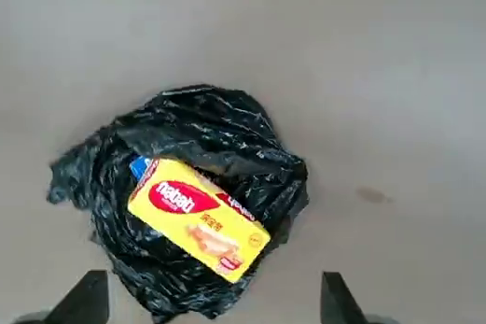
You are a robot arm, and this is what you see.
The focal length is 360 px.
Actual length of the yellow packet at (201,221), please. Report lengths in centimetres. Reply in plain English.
It's about 21.0 cm long.
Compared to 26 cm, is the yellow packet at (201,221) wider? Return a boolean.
false
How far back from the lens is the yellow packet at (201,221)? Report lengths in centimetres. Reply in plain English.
It's about 53.3 cm away.
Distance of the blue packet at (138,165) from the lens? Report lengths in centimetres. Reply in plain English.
Estimated at 54.1 cm.
